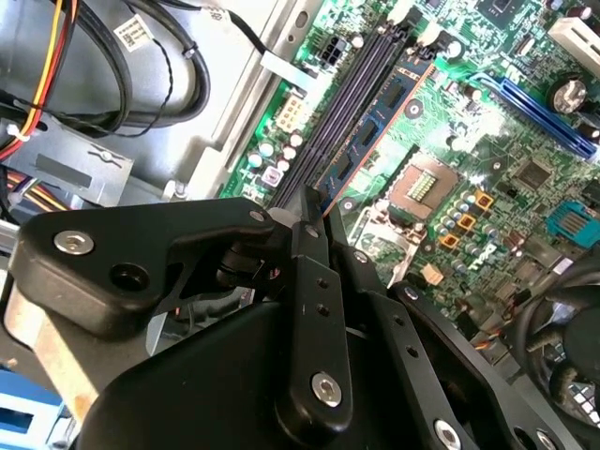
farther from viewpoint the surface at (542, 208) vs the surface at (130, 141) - The surface at (542, 208)
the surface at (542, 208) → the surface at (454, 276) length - 0.081 m
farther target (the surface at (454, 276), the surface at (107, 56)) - The surface at (454, 276)
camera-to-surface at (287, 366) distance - 0.066 m
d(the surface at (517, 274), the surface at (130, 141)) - 0.304 m
